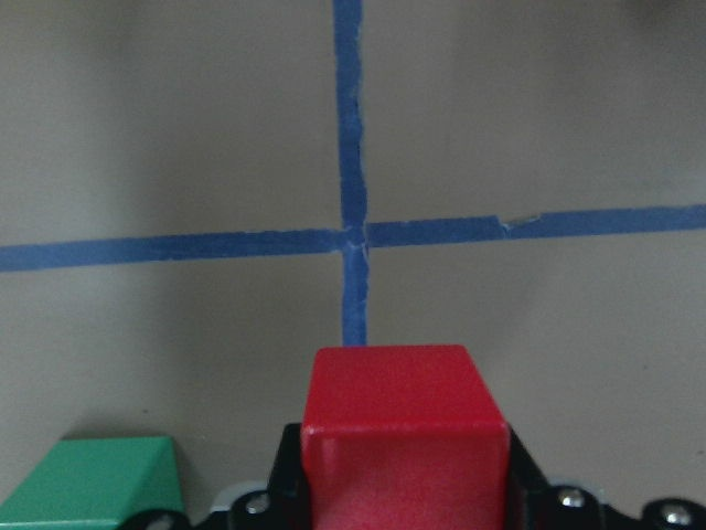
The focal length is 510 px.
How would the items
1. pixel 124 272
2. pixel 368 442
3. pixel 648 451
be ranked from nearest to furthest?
pixel 368 442, pixel 124 272, pixel 648 451

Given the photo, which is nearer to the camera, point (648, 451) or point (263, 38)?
point (263, 38)

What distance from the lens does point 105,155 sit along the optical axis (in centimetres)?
18.3

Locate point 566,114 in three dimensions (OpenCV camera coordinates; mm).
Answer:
(76, -55, 184)

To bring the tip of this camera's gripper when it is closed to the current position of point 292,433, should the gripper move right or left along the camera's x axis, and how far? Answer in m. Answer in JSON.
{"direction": "left", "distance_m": 0.030}

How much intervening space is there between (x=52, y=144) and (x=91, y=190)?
0.020 metres

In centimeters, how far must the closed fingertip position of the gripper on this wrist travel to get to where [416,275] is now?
6.8

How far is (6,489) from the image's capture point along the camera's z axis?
222 mm

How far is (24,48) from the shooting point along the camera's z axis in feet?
0.564

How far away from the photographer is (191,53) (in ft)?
0.571

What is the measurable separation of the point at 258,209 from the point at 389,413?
98mm

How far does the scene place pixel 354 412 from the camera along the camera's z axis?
0.411 feet

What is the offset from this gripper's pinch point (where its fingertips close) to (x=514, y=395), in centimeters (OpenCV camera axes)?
(5.5, -0.3, 5.6)

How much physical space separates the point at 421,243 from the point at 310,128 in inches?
2.34

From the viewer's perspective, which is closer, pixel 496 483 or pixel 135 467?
pixel 496 483

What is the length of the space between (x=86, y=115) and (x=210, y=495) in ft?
0.537

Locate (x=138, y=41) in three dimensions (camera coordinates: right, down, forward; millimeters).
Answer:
(-73, -76, 172)

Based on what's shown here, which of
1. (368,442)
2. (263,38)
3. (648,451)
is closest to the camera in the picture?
(368,442)

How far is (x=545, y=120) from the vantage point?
184 mm

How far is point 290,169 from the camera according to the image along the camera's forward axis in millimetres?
186

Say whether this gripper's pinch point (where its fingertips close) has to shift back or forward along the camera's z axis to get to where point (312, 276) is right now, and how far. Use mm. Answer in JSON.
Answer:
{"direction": "forward", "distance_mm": 38}

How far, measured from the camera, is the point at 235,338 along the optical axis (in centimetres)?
20.5

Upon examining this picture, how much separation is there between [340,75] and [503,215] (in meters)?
0.079

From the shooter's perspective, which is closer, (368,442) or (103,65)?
(368,442)

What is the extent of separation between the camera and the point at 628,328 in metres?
0.209

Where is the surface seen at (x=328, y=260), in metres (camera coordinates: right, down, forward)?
(-0.011, -0.003, 0.197)

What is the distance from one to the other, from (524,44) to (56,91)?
0.162 m
